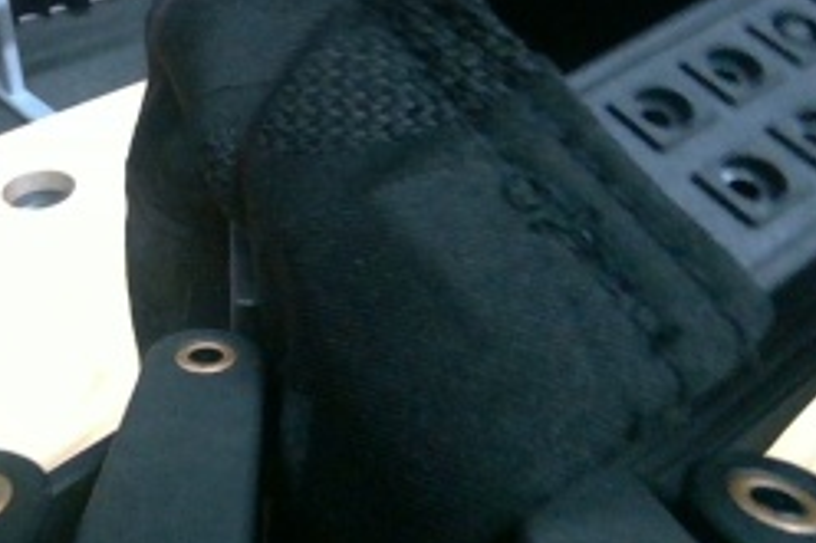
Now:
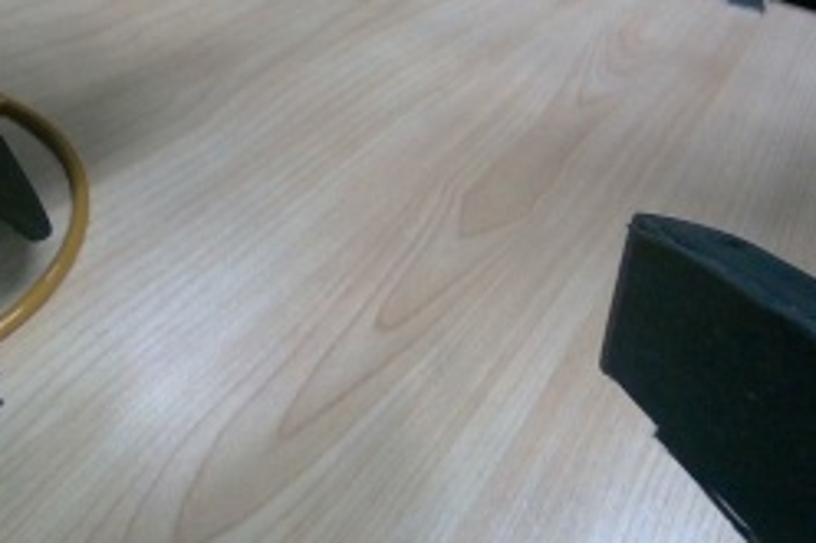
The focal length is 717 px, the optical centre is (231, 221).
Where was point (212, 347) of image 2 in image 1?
out of view
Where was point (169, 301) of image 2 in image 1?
out of view
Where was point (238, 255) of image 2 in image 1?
out of view
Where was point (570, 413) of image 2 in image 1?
out of view
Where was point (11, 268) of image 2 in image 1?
out of view
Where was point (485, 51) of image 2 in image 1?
hidden
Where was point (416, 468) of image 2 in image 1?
out of view
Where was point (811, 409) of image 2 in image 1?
on the gripper
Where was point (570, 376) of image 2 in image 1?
out of view
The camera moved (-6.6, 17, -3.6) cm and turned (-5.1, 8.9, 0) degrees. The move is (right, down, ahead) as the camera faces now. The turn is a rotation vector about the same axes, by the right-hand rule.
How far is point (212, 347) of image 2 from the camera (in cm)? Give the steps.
Match in image 1: out of view, so can't triangulate
Estimated depth ≈ 20.2 cm
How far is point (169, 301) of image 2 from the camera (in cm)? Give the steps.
Match in image 1: out of view, so can't triangulate
Estimated depth ≈ 21.5 cm
